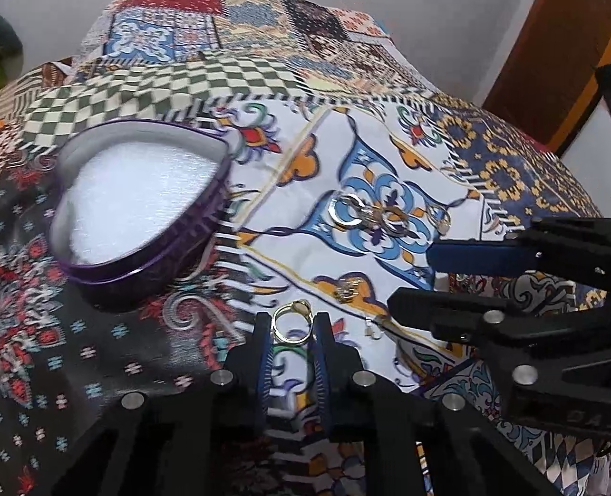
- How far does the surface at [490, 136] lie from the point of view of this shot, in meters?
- 0.228 meters
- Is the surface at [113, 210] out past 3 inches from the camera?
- Yes
